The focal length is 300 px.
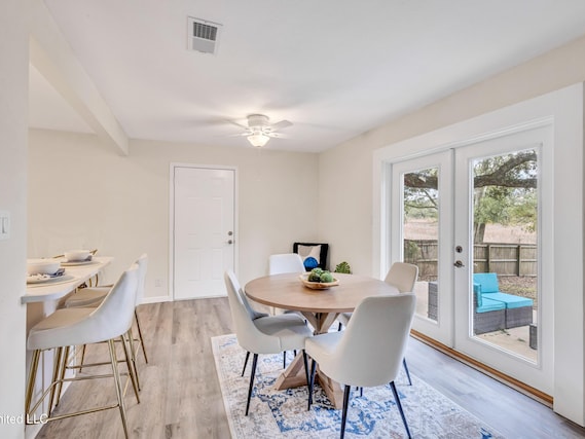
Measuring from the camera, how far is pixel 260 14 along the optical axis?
166 cm

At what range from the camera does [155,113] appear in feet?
10.5

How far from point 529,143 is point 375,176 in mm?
1619

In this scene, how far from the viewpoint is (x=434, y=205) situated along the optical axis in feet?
9.93

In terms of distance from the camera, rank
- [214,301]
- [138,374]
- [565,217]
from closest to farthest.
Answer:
[565,217] < [138,374] < [214,301]

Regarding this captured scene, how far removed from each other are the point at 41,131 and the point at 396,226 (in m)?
4.54

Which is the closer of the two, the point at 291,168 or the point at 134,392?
the point at 134,392

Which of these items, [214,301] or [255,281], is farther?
[214,301]

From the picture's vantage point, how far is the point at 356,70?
89.5 inches

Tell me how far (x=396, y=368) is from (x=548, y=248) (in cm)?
145

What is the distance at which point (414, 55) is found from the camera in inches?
81.2

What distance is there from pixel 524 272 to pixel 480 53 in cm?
160

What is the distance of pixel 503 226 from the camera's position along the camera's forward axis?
243 centimetres

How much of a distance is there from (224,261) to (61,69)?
3.28 meters

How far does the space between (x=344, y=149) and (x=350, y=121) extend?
36.7 inches

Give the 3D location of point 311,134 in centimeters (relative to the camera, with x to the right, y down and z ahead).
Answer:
(24, -112, 397)

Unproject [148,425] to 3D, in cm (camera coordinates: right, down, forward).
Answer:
(-86, 122, 178)

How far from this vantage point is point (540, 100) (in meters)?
2.04

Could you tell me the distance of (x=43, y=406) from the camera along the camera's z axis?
6.01ft

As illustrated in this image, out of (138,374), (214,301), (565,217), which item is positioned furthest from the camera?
(214,301)

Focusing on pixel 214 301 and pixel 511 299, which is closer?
pixel 511 299

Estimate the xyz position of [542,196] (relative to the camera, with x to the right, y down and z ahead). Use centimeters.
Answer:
(174, -16, 214)

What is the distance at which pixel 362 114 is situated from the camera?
3.22 metres
